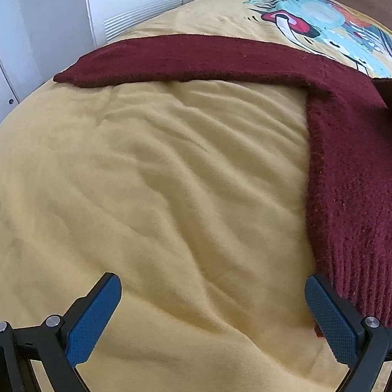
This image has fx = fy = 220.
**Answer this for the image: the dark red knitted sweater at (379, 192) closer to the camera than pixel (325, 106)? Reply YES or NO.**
YES

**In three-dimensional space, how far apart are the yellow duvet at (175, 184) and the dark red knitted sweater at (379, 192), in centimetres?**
22.0 centimetres

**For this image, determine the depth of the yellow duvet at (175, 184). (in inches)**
7.3 inches

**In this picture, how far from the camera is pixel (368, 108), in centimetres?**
23.9 centimetres

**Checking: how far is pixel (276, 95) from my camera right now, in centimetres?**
23.7 centimetres

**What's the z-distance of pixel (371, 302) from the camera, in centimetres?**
13.1 centimetres

